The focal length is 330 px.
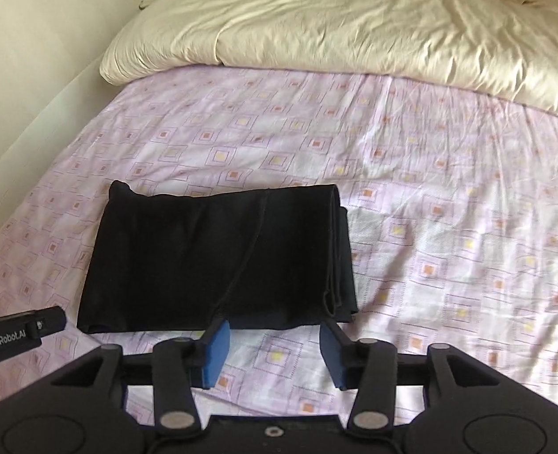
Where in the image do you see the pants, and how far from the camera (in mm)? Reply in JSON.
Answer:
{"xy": [219, 260], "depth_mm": 342}

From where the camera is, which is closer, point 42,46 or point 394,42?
point 394,42

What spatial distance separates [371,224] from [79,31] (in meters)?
1.529

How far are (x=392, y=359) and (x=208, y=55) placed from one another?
2.188ft

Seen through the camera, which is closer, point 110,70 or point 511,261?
point 511,261

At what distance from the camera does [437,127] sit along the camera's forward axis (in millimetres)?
447

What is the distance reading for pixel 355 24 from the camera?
0.519 meters

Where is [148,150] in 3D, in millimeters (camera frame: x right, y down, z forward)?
(-218, -131, 518)

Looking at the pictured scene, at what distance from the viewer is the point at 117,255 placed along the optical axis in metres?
0.371

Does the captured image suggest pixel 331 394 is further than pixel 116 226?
No

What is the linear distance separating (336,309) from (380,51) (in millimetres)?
435

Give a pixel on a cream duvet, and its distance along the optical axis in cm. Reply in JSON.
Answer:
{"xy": [355, 30], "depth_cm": 51.2}

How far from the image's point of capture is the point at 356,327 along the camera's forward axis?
306 millimetres

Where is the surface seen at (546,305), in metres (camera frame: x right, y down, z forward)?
(0.304, 0.083, 0.275)

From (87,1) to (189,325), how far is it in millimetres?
1585

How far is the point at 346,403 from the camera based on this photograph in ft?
0.877

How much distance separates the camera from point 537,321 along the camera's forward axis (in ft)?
0.883

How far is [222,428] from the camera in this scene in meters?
0.053

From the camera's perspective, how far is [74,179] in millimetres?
520
